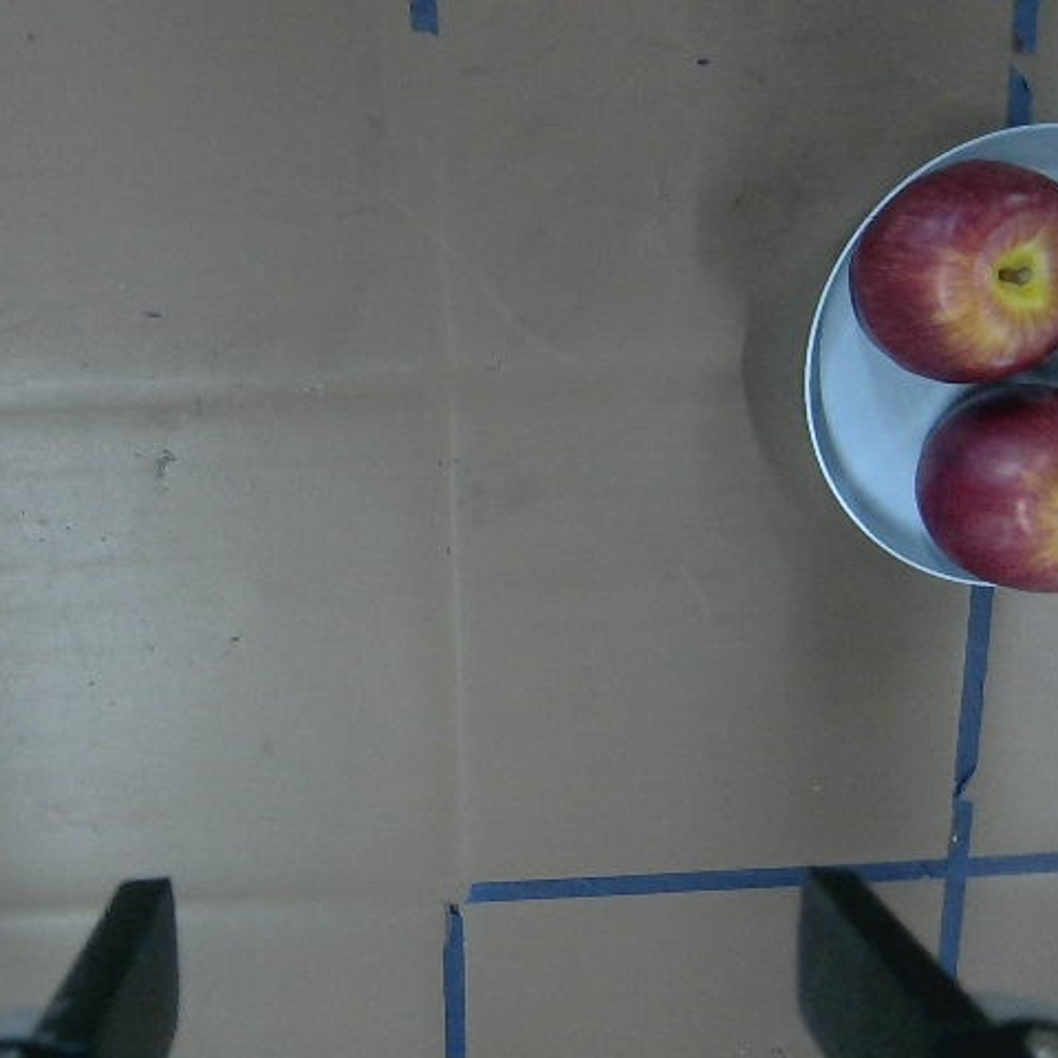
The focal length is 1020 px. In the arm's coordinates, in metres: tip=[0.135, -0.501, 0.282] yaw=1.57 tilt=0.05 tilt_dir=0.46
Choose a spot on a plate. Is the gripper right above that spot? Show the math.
Plate: pixel (873, 413)
Going straight down, the gripper lands at: (423, 568)
Gap right in the picture ≈ 0.187 m
Gap up in the picture ≈ 0.062 m
Picture right, in the arm's axes = (cos(yaw), sin(yaw)) = (cos(1.57), sin(1.57)) = (0.001, 1.000)
Picture up, in the arm's axes = (-sin(yaw), cos(yaw)) = (-1.000, 0.001)
Move = gap right × picture right + gap up × picture up = 0.187 × (0.001, 1.000) + 0.062 × (-1.000, 0.001) = (-0.062, 0.187) m
New position = tip + move = (0.135, -0.501) + (-0.062, 0.187) = (0.073, -0.314) m
Length of the move = √((-0.062)² + 0.187²) = 0.197 m
Lined up (within 0.02 m)? 0.197 ≥ 0.02, so no
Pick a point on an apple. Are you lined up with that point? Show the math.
Apple: pixel (970, 276)
Going straight down, the gripper lands at: (423, 568)
Gap right in the picture ≈ 0.187 m
Gap up in the picture ≈ 0.111 m
Picture right, in the arm's axes = (cos(yaw), sin(yaw)) = (cos(1.57), sin(1.57)) = (0.001, 1.000)
Picture up, in the arm's axes = (-sin(yaw), cos(yaw)) = (-1.000, 0.001)
Move = gap right × picture right + gap up × picture up = 0.187 × (0.001, 1.000) + 0.111 × (-1.000, 0.001) = (-0.111, 0.187) m
New position = tip + move = (0.135, -0.501) + (-0.111, 0.187) = (0.024, -0.314) m
Length of the move = √((-0.111)² + 0.187²) = 0.217 m
Lined up (within 0.02 m)? 0.217 ≥ 0.02, so no
